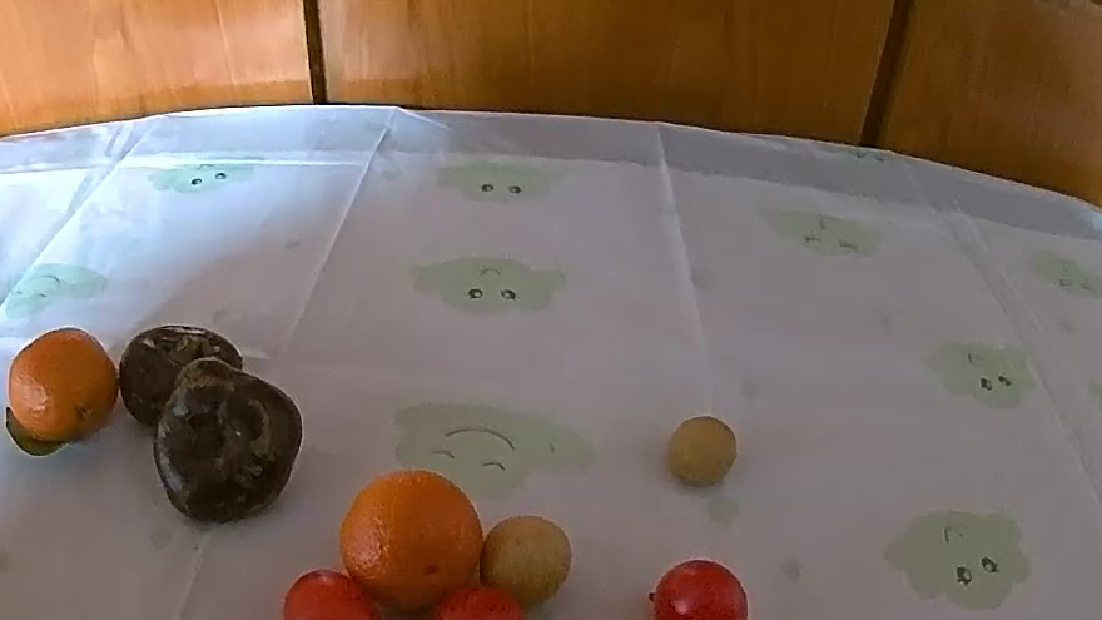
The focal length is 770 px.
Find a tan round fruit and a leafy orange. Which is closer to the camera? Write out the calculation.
Tan round fruit: pixel (526, 560), depth ≈ 21.4 cm
Leafy orange: pixel (63, 385), depth ≈ 23.8 cm
Compare the depths: 21.4 < 23.8
Closer: tan round fruit
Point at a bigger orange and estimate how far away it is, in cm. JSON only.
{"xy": [410, 537], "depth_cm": 20.3}
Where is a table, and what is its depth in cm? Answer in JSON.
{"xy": [877, 353], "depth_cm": 31.4}
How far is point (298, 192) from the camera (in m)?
0.388
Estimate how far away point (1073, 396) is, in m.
0.299
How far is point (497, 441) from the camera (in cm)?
27.2
